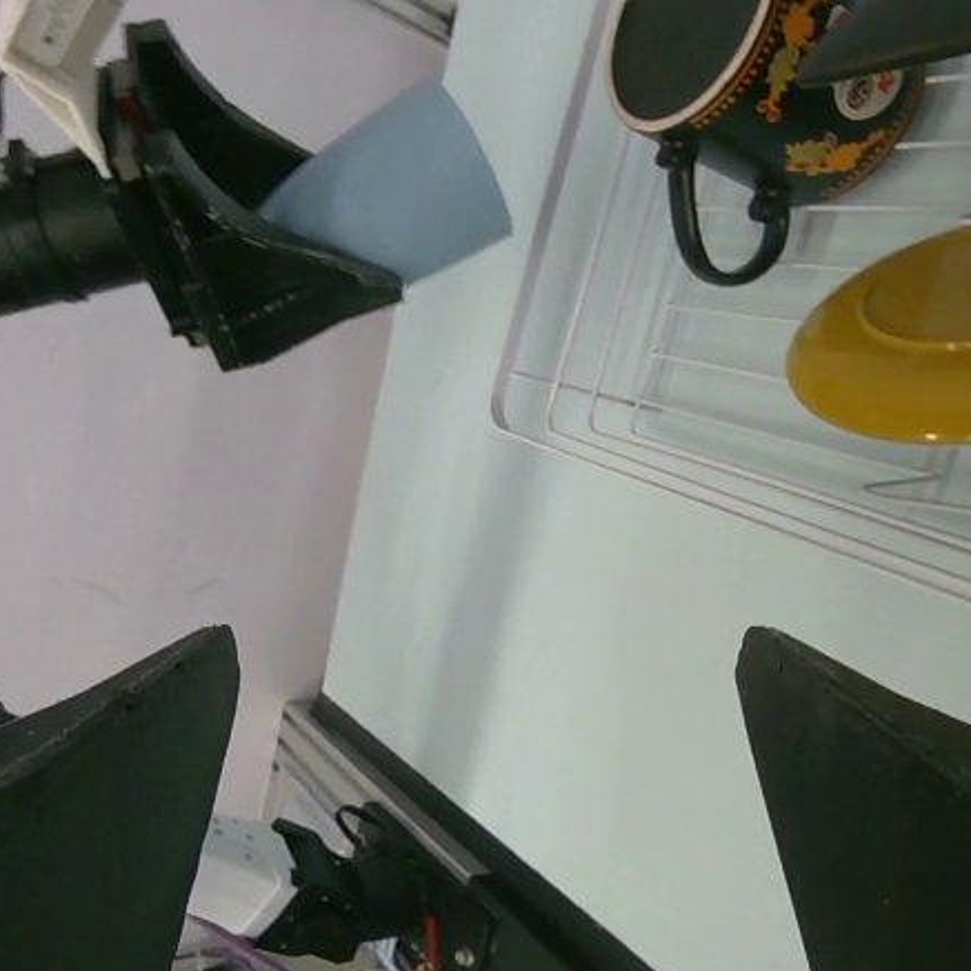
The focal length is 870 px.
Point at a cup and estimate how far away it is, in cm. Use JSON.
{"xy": [396, 178], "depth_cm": 36.9}
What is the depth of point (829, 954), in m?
0.11
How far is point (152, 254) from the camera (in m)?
0.35
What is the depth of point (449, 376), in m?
0.76
